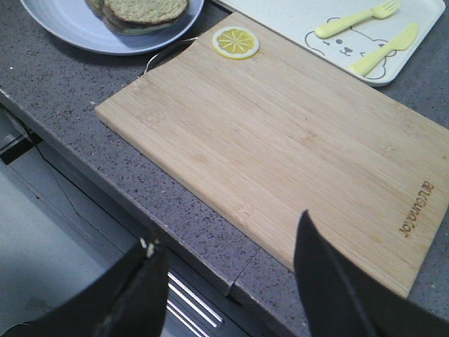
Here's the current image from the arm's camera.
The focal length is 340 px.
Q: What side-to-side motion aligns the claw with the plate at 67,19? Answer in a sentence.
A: With respect to the gripper tips, the lateral displacement of the plate at 67,19 is 204 millimetres left.
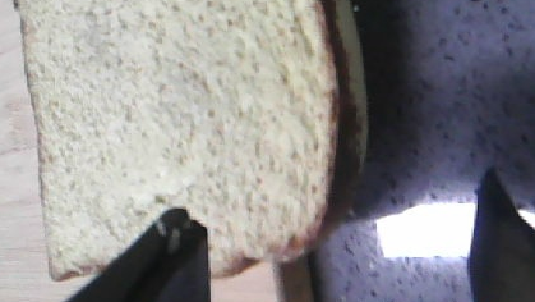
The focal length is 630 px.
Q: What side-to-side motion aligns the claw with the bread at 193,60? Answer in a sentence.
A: With respect to the gripper tips, the lateral displacement of the bread at 193,60 is 43 millimetres left.
